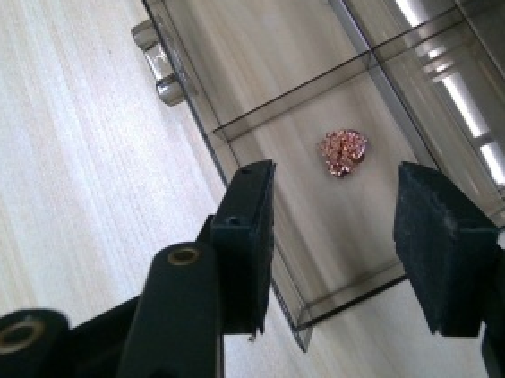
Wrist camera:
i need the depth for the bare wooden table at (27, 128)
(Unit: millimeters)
approx. 166 millimeters
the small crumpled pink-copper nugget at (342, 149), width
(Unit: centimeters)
approx. 1.6 centimeters
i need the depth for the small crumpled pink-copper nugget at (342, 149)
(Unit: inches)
approx. 5.9 inches
